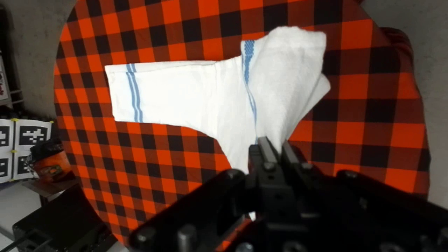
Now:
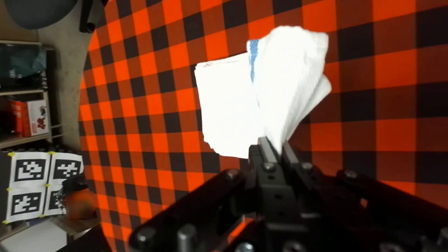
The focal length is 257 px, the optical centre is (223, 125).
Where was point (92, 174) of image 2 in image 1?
[71, 149]
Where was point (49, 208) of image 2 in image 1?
[18, 172]
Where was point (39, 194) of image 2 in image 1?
[6, 159]
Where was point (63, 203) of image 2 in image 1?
[33, 168]
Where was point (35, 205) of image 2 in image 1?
[3, 170]
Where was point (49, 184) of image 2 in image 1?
[16, 150]
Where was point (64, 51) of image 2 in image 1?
[16, 12]
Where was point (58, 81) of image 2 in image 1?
[12, 44]
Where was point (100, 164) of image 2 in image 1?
[78, 141]
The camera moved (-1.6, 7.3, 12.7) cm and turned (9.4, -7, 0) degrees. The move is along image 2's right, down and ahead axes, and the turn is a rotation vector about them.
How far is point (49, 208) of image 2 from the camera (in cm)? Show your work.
Match in image 1: (18, 172)
Lens distortion: small
With the camera's turn undone = (18, 172) rotated by (-9.4, 7, 0) degrees = (58, 211)
Shift in x = 58 − 49 = 9 px, too small to triangulate
Depth ≈ 191.3 cm
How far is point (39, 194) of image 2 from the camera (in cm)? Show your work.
Match in image 1: (6, 159)
Lens distortion: small
With the camera's turn undone = (6, 159) rotated by (-9.4, 7, 0) degrees = (49, 198)
Shift in x = 49 − 39 = 10 px
Pixels from centre = 49 − 223 = -174 px
Depth = (focal length × move right − pixels from centre × move ahead) ÷ shift = (257 × (-1.6) − (-174) × 12.7) ÷ 10 = (-411.2 − (-2209.8)) ÷ 10 = 1798.6 ÷ 10 = 179.9 cm
